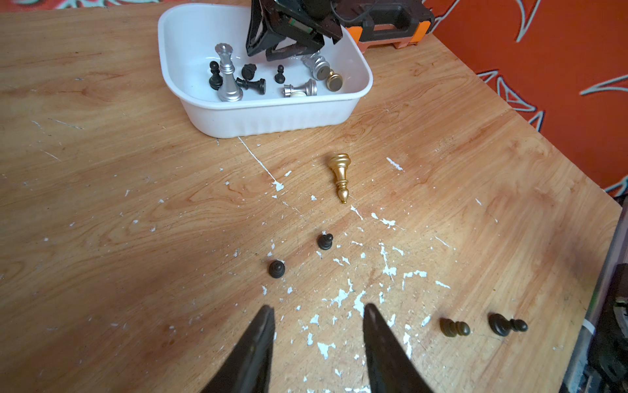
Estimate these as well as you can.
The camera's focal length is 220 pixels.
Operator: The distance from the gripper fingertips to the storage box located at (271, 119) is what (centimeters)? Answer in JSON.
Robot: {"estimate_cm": 21.7}
